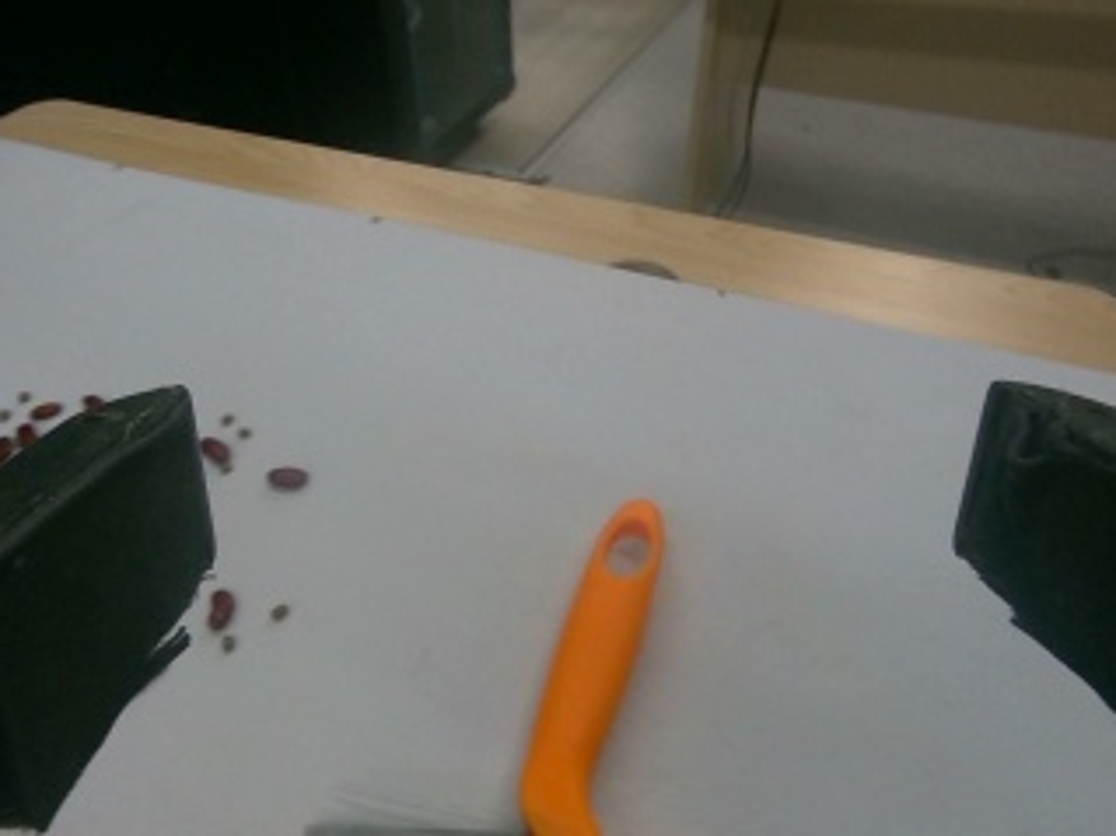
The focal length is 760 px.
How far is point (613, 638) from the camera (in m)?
0.234
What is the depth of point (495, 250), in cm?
41.8
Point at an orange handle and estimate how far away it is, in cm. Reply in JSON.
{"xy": [596, 641], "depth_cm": 23.3}
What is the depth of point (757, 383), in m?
0.337
